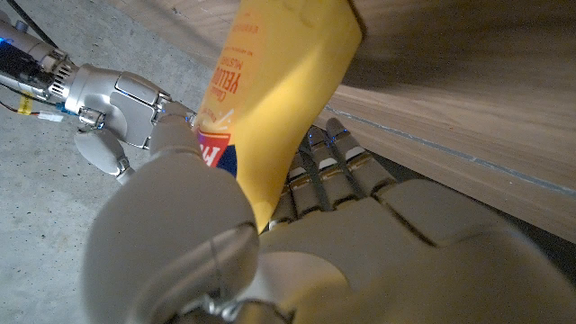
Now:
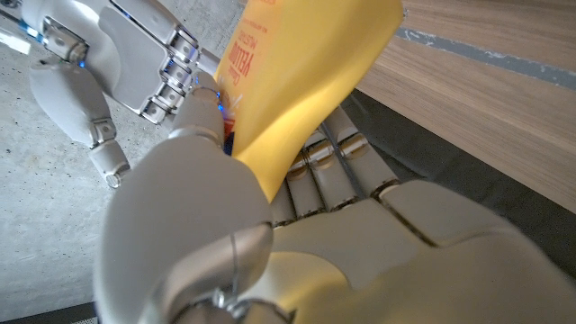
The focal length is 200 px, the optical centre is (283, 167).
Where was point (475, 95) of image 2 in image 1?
[393, 143]
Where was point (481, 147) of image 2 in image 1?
[424, 171]
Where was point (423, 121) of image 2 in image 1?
[380, 153]
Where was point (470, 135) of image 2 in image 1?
[412, 163]
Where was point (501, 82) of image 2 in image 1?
[398, 138]
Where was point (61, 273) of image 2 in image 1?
out of view
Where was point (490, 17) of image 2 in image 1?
[366, 111]
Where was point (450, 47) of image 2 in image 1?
[360, 119]
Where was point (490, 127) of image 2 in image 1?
[416, 160]
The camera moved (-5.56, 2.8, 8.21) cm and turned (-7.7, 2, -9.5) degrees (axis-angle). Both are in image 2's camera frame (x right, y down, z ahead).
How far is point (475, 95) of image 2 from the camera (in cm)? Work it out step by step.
Match in image 1: (393, 143)
Lens distortion: small, but non-square pixels can throw off triangulation
Depth ~ 23.6 cm
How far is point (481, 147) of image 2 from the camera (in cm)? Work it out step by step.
Match in image 1: (424, 171)
Lens distortion: small
With the camera's turn undone = (424, 171) rotated by (7.7, -2, 9.5) degrees = (413, 167)
Disparity in x = 413 - 481 = -68 px
Pixels from centre = 413 - 283 = 130 px
Depth = (focal length * move right - pixels from centre * move ahead) / disparity = (200 * (-5.56) - 130 * 8.21) / (-68) = (-1112 - 1067.3) / (-68) = -2179.3 / (-68) = 32.0 cm
